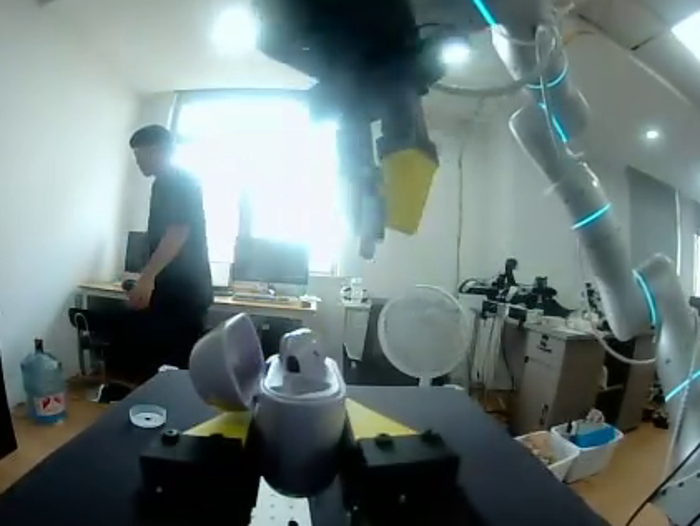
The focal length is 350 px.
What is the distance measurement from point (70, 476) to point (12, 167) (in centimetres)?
192.6

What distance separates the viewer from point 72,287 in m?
1.83

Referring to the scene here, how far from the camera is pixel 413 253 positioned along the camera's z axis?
294.8 cm

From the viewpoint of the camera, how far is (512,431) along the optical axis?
1805mm

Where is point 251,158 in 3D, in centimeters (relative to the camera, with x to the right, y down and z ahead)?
(-80.3, -87.9, 276.4)

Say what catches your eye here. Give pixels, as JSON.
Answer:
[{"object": "case", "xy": [305, 398]}]

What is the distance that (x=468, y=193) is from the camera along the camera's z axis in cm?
300.8

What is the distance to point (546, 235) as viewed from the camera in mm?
2500

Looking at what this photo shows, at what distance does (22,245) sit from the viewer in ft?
4.35

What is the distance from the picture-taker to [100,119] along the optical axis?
1.96 meters

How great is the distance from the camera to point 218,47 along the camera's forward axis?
2.00 metres

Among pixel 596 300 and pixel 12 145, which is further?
pixel 596 300

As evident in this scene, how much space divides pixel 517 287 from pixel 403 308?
104.3cm

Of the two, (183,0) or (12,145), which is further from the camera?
(183,0)

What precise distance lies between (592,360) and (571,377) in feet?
0.56

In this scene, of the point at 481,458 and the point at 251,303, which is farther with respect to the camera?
the point at 251,303

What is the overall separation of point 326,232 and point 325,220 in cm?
9.8

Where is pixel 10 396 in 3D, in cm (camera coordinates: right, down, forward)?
(-187.9, 76.9, 115.6)
